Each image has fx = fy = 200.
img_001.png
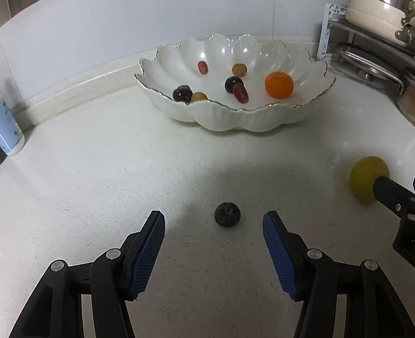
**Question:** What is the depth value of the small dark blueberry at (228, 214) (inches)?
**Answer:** 6.6

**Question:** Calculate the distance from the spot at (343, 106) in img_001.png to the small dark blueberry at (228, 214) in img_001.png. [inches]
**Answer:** 11.5

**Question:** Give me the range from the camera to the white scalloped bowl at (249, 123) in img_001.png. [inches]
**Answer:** 7.9

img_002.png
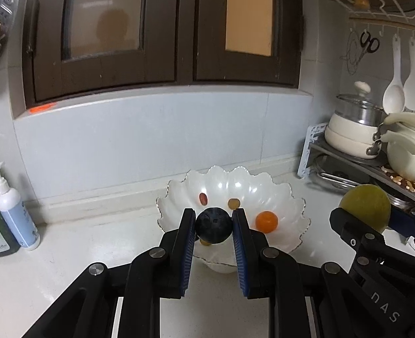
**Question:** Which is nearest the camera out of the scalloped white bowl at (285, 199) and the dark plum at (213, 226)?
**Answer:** dark plum

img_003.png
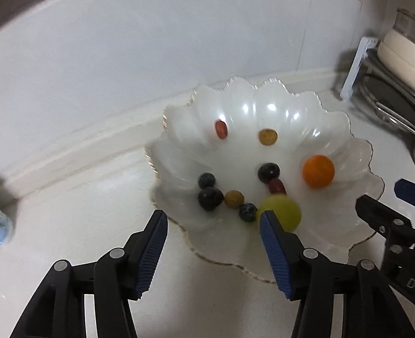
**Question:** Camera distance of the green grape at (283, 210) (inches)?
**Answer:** 7.5

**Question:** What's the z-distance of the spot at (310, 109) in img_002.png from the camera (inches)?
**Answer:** 22.0

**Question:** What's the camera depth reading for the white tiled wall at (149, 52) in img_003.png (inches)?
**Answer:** 8.7

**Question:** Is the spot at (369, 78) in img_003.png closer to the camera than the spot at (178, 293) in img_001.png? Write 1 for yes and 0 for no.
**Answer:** 0

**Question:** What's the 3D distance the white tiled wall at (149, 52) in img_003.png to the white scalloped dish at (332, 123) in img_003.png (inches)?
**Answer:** 10.8

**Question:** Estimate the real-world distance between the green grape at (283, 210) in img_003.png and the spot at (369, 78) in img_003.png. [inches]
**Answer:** 19.4

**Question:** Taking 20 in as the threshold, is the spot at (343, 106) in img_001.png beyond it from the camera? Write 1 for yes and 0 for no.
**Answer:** 0

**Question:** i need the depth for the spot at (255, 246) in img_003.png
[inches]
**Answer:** 8.0

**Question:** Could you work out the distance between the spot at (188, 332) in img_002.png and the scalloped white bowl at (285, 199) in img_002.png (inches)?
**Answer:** 12.5

